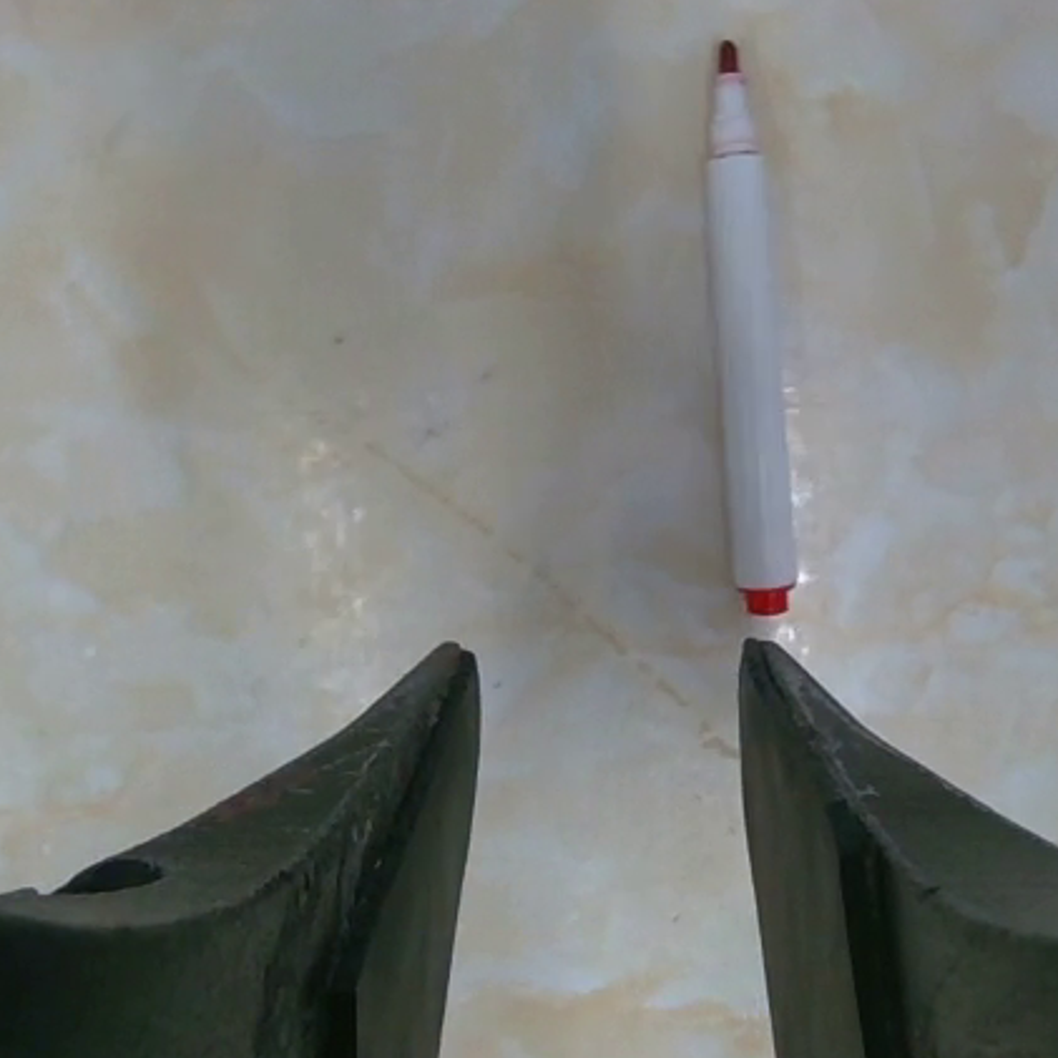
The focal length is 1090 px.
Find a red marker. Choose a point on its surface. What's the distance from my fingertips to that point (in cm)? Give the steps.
Where the fingertips would meet: at (609, 665), depth ≈ 14.9 cm
Red marker: at (745, 332), depth ≈ 17.3 cm
Forward = object depth - fingertip depth = 17.3 - 14.9 = 2.4 cm
Right of the fingertips ≈ 2.1 cm
Down from the fingertips ≈ -4.9 cm
Total distance = √(forward² + right² + down²) = √(2.4² + 2.1² + (-4.9)²) = 5.8 cm
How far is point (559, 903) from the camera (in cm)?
19.2
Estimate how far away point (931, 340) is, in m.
0.18
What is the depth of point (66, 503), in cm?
17.7
